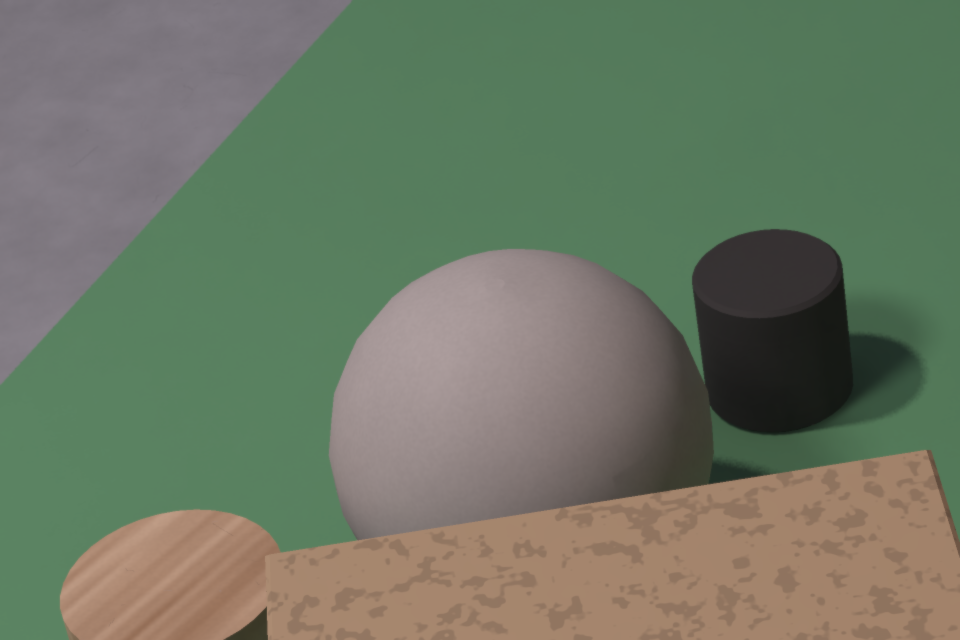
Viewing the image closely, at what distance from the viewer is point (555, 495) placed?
1.760 feet

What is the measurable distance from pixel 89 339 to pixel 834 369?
0.159 meters

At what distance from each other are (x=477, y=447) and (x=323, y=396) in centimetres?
11.2

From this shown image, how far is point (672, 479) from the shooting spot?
54.7 cm

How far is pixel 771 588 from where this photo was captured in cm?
45.1

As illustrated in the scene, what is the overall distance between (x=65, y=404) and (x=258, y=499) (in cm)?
5.6

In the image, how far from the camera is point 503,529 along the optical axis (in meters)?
0.469

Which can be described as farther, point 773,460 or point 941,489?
point 773,460

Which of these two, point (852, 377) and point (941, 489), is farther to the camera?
point (852, 377)

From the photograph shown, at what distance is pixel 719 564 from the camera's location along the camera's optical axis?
45.6cm

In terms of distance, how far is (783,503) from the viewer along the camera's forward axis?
0.465 metres

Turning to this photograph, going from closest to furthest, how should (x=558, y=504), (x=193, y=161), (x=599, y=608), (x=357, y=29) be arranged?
(x=599, y=608) → (x=558, y=504) → (x=357, y=29) → (x=193, y=161)

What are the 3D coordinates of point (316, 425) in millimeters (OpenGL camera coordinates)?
(-32, -21, -636)

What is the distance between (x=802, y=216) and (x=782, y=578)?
227 mm

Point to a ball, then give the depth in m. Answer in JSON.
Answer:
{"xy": [514, 397], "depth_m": 0.536}

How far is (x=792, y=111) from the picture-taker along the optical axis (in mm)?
703

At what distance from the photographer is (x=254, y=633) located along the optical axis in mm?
543

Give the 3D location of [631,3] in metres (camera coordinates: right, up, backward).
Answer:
(0.035, 0.073, -0.750)
